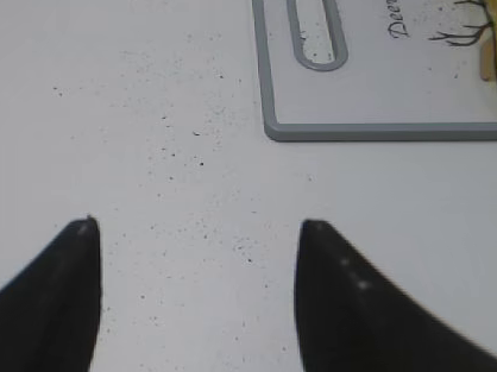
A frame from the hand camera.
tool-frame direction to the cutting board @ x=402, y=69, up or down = Down.
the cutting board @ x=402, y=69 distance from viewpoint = 17.0 inches.
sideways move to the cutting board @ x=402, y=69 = Right by 6.1 inches.
